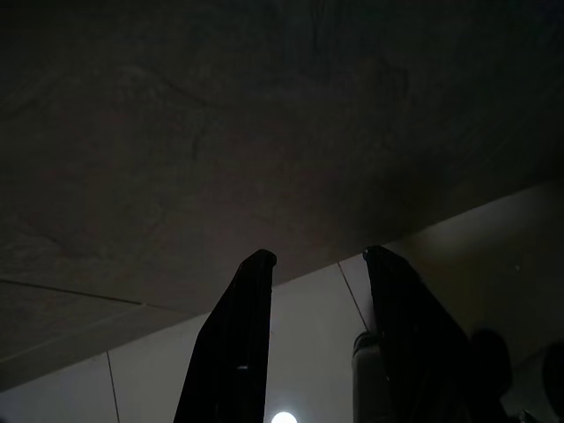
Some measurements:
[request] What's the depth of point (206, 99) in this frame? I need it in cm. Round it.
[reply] roughly 17 centimeters
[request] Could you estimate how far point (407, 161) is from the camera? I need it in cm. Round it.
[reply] roughly 33 centimeters
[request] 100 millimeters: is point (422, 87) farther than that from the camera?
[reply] yes
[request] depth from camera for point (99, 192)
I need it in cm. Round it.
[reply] roughly 21 centimeters
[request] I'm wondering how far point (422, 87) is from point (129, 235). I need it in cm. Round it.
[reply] roughly 23 centimeters
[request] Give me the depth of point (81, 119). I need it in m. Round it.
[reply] roughly 0.16 meters
